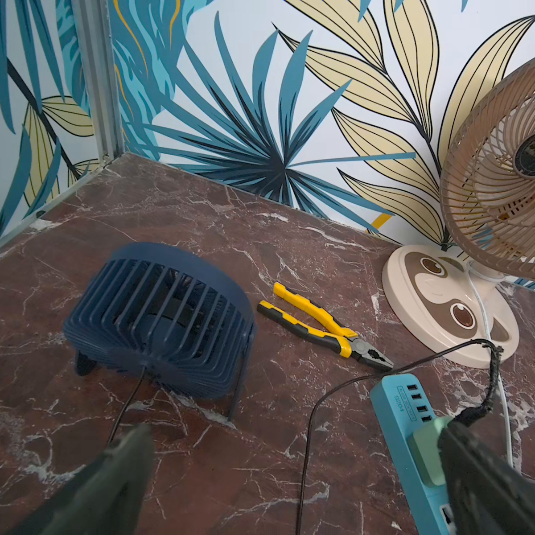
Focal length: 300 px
Estimate how much forward motion is left before the fingertips draw even with the small dark blue fan. Use millimeters. Answer: 106mm
Which side of the fingers is the power strip on, and how far over? Use millimeters. Answer: right: 111mm
Am I to the right of the small dark blue fan, meaning I should slide left? Write 1 for yes and 0 for no. Answer: 1
